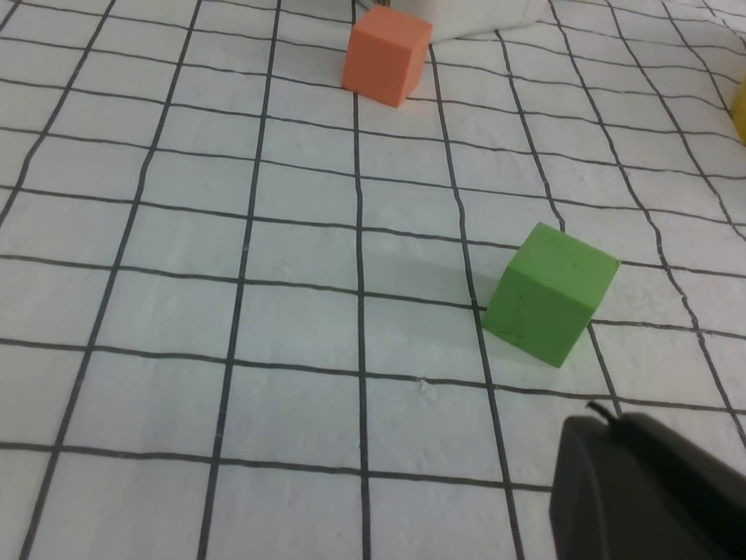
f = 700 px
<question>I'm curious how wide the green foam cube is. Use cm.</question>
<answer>around 3.5 centimeters</answer>
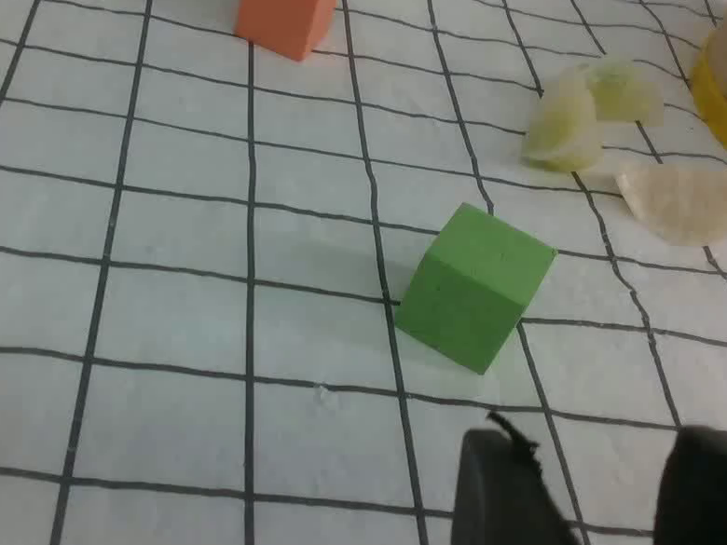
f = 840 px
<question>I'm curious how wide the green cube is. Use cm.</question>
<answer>around 3.5 centimeters</answer>
